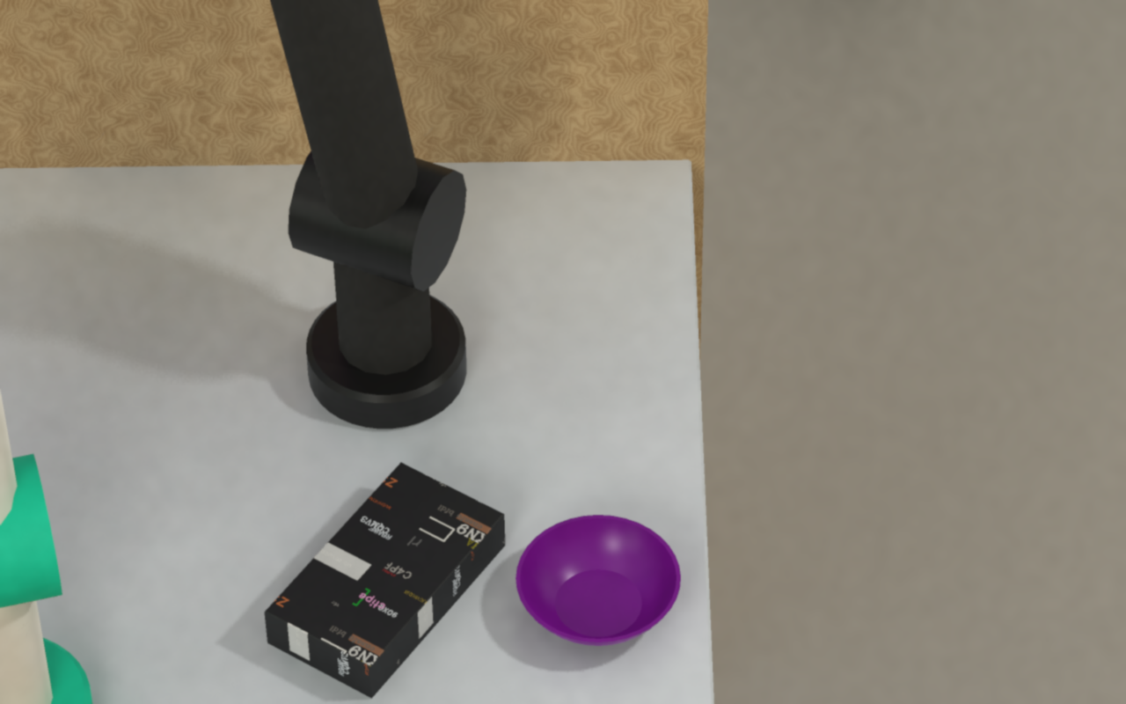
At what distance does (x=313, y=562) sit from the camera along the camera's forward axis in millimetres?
2676

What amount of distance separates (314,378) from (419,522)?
16.2 cm

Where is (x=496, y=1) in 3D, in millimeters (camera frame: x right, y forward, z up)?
(-48, 2866, 252)

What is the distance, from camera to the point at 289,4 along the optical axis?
2469 millimetres

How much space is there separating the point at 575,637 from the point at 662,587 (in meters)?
0.081

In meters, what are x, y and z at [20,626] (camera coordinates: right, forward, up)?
(-0.341, 2.509, -0.172)

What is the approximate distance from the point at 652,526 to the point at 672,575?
2.83 inches

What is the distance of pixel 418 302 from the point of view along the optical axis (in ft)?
9.041

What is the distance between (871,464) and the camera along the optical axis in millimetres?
3655

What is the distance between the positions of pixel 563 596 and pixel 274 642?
0.198 m

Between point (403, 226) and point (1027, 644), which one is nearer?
point (403, 226)

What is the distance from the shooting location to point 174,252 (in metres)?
2.924

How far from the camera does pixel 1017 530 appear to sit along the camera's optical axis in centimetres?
359.9

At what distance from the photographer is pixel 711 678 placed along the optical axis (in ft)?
8.697

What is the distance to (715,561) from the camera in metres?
3.578

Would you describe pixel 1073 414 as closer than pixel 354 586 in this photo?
No

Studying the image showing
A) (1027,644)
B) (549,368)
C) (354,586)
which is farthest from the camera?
(1027,644)
